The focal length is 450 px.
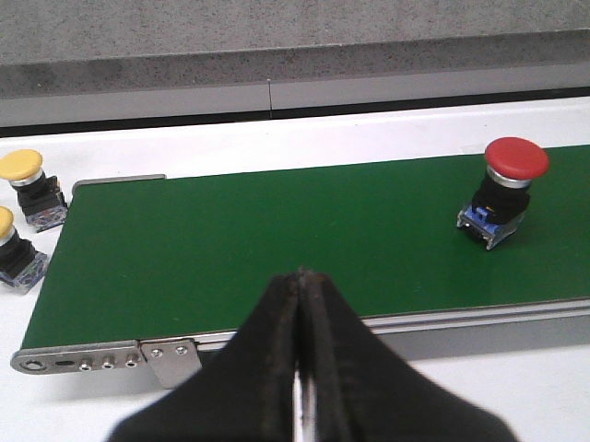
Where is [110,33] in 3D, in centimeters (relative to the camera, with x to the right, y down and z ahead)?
(-20.9, -18.8, 51.3)

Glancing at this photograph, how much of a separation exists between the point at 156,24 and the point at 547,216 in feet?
1.481

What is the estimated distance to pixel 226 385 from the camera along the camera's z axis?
69 mm

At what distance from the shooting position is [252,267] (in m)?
0.326

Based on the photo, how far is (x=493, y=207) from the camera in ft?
1.025

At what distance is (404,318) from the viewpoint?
11.73 inches

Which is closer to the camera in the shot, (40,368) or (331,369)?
(331,369)

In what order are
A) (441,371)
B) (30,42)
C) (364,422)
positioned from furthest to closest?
(30,42)
(441,371)
(364,422)

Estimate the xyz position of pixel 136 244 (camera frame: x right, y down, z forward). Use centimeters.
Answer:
(-12.1, 3.3, 34.4)

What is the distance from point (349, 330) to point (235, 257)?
255mm

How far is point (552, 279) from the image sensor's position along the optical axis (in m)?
0.311

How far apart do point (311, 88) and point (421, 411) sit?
500mm

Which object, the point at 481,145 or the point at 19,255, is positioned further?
the point at 481,145

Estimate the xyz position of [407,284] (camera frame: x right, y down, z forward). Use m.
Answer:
(0.077, 0.058, 0.312)

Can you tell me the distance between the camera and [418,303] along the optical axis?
0.302 metres

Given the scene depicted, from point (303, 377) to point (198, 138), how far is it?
1.515 feet

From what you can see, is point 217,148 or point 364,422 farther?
point 217,148

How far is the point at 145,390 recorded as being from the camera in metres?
0.335

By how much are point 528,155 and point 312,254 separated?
0.159 m

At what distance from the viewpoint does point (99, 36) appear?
20.01 inches

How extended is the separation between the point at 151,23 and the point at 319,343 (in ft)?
1.740

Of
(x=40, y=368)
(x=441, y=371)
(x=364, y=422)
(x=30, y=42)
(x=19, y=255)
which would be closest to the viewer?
(x=364, y=422)

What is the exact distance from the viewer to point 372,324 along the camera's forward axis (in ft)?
0.976
